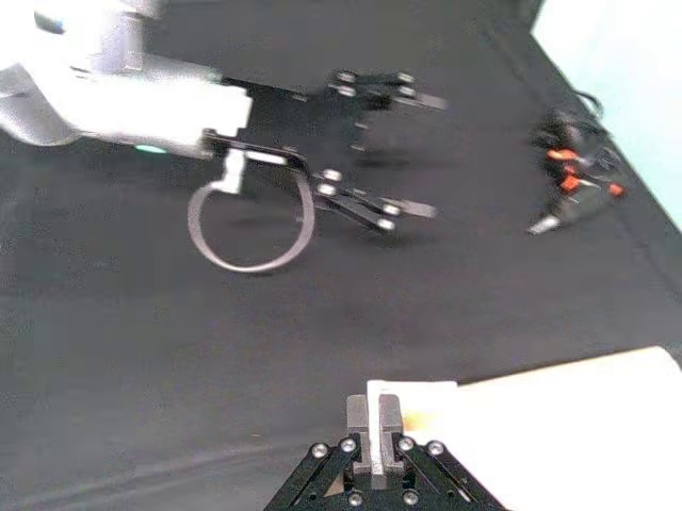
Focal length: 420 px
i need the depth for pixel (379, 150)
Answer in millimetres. 422 millimetres from the camera.
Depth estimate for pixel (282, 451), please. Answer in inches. It's roughly 10.6 inches from the lens.
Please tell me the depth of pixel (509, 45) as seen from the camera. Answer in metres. Close to 0.550 metres.
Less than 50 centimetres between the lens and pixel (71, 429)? yes
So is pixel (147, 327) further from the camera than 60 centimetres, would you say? no
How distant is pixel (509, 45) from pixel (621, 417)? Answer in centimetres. My estimate is 48.0 centimetres.
